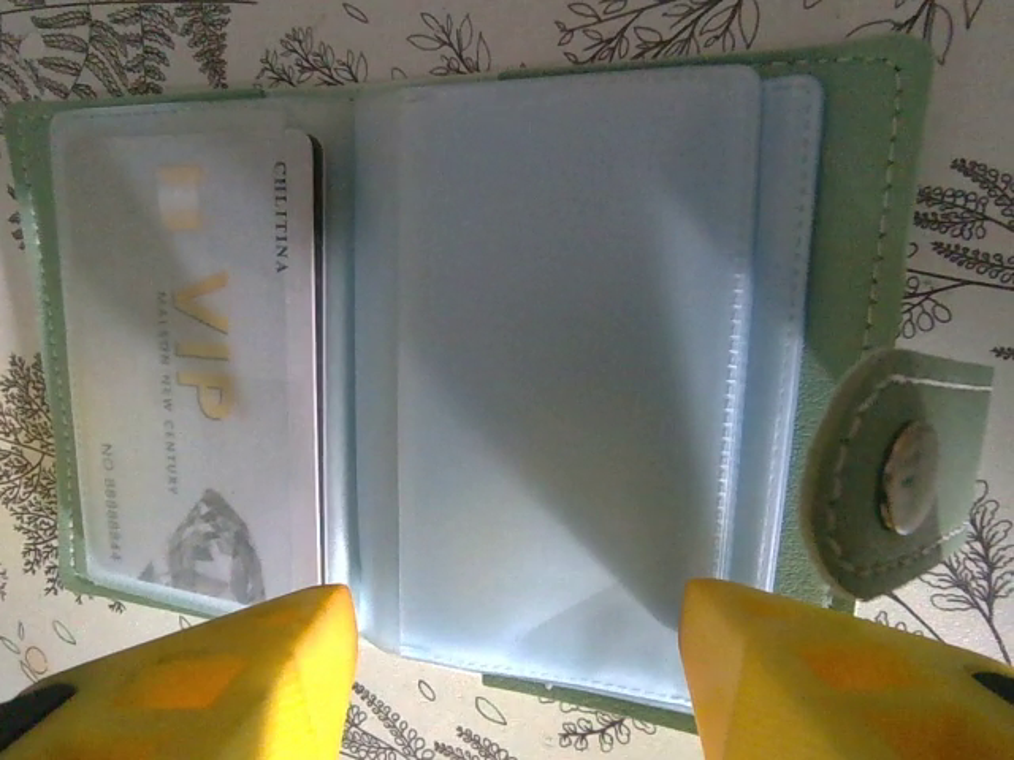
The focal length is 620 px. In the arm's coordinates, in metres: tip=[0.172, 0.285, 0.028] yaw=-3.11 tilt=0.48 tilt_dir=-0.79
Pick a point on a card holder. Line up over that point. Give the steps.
Card holder: pixel (555, 364)
Where the gripper would land: (533, 595)
Offset right in the picture ≈ 0.004 m
Offset up in the picture ≈ 0.038 m
Picture right, in the arm's axes = (cos(yaw), sin(yaw)) = (cos(-3.11), sin(-3.11)) = (-1.000, -0.032)
Picture up, in the arm's axes = (-sin(yaw), cos(yaw)) = (0.032, -1.000)
Move = offset right * picture right + offset up * picture up = 0.004 * (-1.000, -0.032) + 0.038 * (0.032, -1.000) = (-0.003, -0.038) m
Goal = tip + move = (0.172, 0.285) + (-0.003, -0.038) = (0.169, 0.247) m
Distance to move = sqrt((-0.003)^2 + (-0.038)^2) = 0.038 m
Lined up before moving (within 0.02 m)? 0.038 >= 0.02, so no
